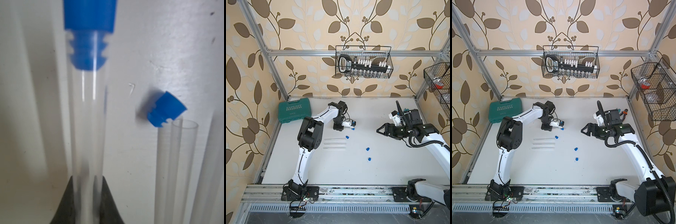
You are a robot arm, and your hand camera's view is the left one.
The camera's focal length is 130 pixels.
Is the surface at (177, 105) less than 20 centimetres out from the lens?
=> Yes
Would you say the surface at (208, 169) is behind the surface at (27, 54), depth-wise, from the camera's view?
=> Yes
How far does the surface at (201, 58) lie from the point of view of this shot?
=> Around 9 centimetres
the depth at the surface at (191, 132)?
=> Around 11 centimetres
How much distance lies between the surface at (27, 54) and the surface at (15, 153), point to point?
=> Around 8 centimetres
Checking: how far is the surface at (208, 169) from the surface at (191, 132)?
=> Around 4 centimetres
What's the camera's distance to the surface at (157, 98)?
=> Around 10 centimetres
